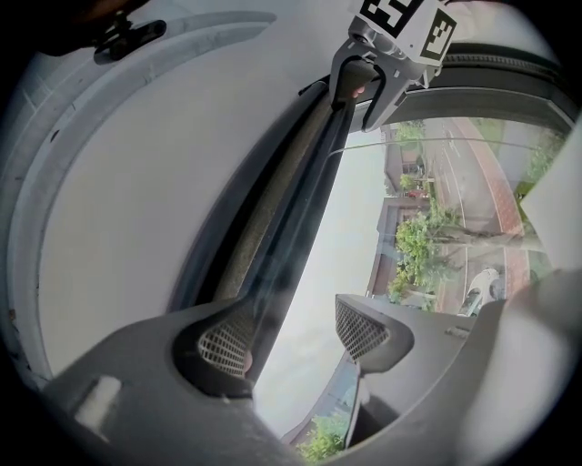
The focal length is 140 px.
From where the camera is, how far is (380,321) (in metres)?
0.057

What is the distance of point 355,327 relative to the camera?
0.078m

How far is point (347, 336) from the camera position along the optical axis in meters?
0.085
